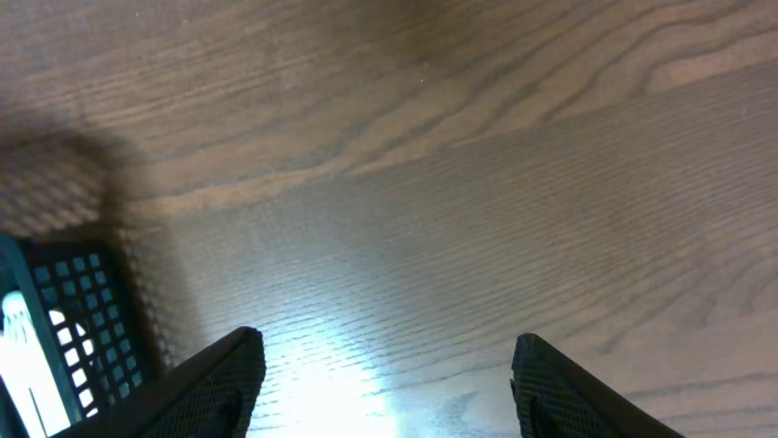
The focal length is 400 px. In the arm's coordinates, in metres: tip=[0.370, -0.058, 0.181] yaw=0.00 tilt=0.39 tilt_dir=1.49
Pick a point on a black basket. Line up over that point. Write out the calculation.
Black basket: pixel (66, 275)
Going straight down, the gripper lands at: (378, 255)
Gap right in the picture ≈ -0.184 m
Gap up in the picture ≈ -0.005 m
Picture right, in the arm's axes = (cos(yaw), sin(yaw)) = (cos(0.00), sin(0.00)) = (1.000, 0.000)
Picture up, in the arm's axes = (-sin(yaw), cos(yaw)) = (0.000, 1.000)
Move = gap right × picture right + gap up × picture up = -0.184 × (1.000, 0.000) + (-0.005) × (0.000, 1.000) = (-0.184, -0.005) m
Goal = tip + move = (0.370, -0.058) + (-0.184, -0.005) = (0.186, -0.063) m
Length of the move = √((-0.184)² + (-0.005)²) = 0.184 m
Lined up before the move (within 0.02 m)? 0.184 ≥ 0.02, so no
